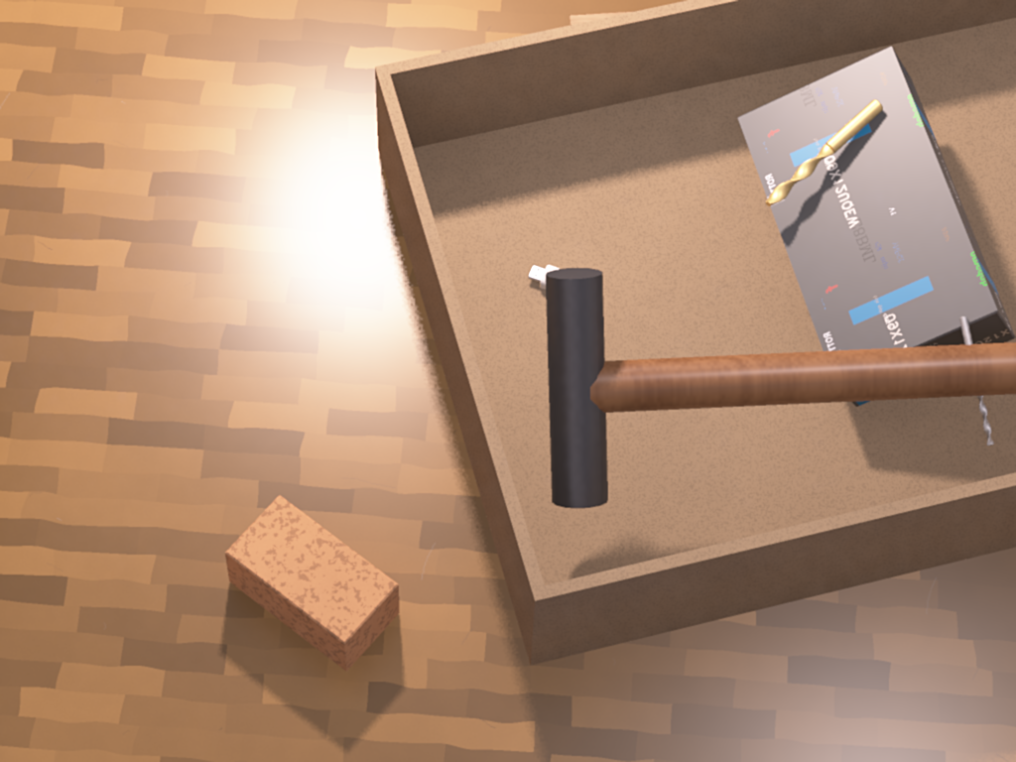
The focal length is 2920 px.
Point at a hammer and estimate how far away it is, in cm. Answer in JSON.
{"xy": [719, 381], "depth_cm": 136.1}
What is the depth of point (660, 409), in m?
1.368
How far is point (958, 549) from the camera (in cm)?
139.8
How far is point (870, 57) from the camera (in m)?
1.469
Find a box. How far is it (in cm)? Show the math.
Location: (874, 215)
Opposite edges: (790, 258), (955, 191)
Span in the image = sqrt((955 - 790)^2 + (258 - 191)^2) = 178 px
True span ≈ 8.8 cm
Distance from the camera = focal length * true span / span in the image = 2920 * 8.8 / 178 = 144.4 cm
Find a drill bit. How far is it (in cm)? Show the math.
Location: (827, 150)
Opposite edges: (767, 204), (879, 103)
Span in the image = sqrt((879 - 767)^2 + (204 - 103)^2) = 151 px
True span ≈ 7.7 cm
Distance from the camera = focal length * true span / span in the image = 2920 * 7.7 / 151 = 148.9 cm
